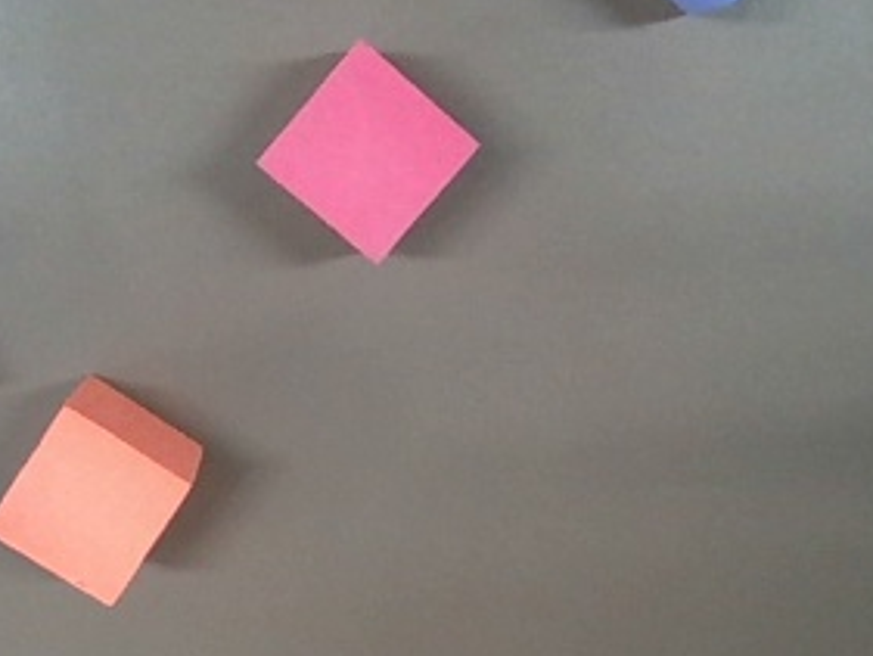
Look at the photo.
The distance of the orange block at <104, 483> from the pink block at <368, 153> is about 6 in.
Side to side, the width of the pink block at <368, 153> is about 2 in.
